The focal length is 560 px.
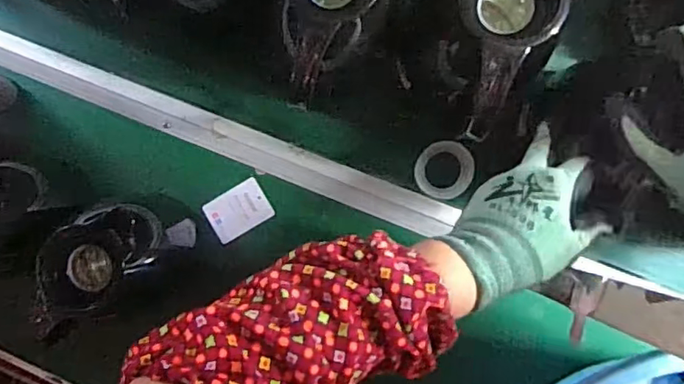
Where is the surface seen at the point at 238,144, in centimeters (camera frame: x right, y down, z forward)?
(-11.7, -5.2, 61.4)

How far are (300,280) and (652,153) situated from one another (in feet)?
0.809

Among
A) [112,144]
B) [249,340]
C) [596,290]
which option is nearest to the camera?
[249,340]

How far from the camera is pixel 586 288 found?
0.419 meters

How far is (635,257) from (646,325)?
1.029ft

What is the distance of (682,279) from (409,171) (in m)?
0.275

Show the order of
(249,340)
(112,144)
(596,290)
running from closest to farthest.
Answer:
1. (249,340)
2. (596,290)
3. (112,144)

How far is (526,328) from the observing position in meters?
0.648

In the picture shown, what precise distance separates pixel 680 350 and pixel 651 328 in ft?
0.093

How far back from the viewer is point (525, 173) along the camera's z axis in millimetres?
437

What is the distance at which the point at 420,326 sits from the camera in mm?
372

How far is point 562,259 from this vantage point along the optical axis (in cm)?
42.4

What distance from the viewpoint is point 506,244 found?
411 millimetres

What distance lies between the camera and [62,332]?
0.578 m

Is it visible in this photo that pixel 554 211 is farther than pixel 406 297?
Yes

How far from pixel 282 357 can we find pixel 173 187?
1.068 ft

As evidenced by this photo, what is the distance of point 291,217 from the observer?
62.0 cm

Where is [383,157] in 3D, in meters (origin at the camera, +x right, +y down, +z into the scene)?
(0.039, -0.037, 0.620)

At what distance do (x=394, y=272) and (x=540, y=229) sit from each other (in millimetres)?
112

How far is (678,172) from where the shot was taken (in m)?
0.411

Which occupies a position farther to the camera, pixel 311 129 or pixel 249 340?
pixel 311 129

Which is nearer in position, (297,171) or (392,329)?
(392,329)

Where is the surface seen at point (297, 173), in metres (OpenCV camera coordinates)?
(-0.053, -0.019, 0.615)
